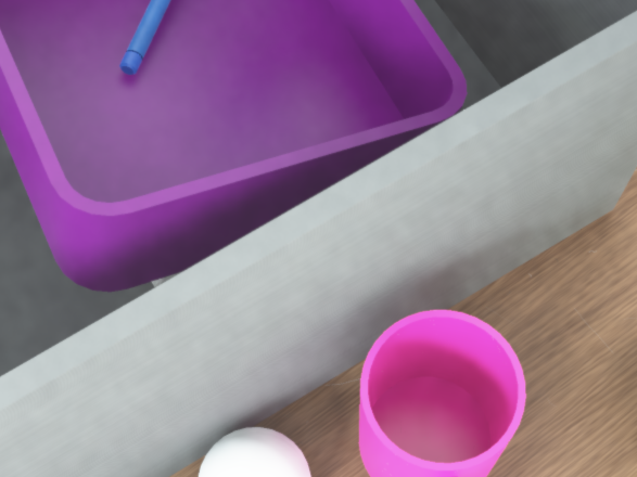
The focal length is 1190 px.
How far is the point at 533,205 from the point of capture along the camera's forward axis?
1.778 ft

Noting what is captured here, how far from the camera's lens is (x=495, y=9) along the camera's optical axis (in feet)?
2.022

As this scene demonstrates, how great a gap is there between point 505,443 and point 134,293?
0.752 feet

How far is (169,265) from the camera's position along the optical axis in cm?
48.2

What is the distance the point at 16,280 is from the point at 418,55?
25.4 cm

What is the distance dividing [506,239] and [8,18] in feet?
0.837

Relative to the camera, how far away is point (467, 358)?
1.824 feet

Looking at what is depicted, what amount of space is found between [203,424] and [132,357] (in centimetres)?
13.9

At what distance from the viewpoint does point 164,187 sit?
0.510 m

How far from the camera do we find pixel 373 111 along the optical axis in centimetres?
55.2

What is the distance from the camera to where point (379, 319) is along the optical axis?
562 millimetres

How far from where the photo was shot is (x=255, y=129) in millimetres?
535

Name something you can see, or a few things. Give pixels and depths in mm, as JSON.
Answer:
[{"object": "ball", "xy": [254, 468], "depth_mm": 543}]

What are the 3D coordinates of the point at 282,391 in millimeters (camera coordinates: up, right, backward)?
(-75, -17, -578)

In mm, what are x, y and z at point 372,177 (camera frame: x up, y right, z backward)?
(21, 19, -412)
